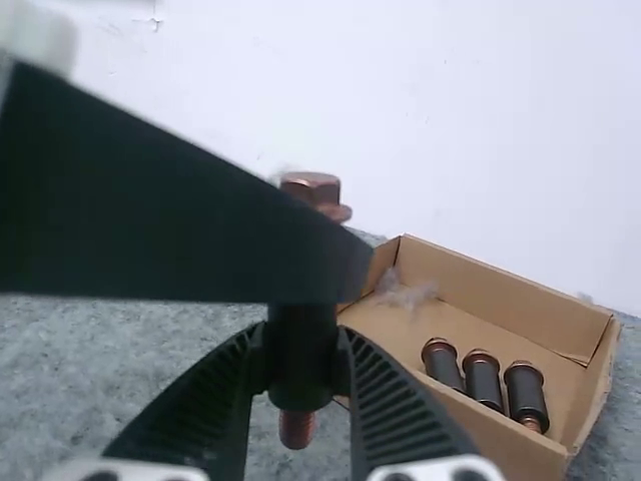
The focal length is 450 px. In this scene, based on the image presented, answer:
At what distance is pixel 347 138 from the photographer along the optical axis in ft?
1.687

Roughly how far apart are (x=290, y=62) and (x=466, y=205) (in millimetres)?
256

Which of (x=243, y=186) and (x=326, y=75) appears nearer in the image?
(x=243, y=186)

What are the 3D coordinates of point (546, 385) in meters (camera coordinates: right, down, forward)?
(0.141, 0.094, 0.296)

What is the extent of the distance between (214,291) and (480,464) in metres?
0.053

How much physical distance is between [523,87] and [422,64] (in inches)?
3.88

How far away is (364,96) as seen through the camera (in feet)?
1.602

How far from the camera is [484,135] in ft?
1.445

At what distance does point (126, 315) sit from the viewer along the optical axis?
0.287 m

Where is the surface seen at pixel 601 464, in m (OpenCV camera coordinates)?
(0.134, 0.110, 0.222)

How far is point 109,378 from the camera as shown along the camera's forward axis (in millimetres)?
228

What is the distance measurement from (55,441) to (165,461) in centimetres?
14.5

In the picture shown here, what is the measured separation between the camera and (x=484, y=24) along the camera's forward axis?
411mm

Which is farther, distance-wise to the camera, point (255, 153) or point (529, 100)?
point (255, 153)

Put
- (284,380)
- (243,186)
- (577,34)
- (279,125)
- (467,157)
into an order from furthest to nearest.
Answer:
(279,125) → (467,157) → (577,34) → (284,380) → (243,186)

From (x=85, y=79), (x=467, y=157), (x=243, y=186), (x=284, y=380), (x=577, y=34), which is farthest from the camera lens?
(x=85, y=79)

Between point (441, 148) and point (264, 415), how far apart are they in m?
0.338

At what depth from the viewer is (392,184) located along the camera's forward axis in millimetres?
504

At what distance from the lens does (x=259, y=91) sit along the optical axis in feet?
1.812

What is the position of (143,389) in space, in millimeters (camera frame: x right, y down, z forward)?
(-93, 74, 226)

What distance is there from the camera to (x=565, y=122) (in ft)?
1.326

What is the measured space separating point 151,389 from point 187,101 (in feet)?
1.568

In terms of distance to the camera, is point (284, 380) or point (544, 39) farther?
point (544, 39)
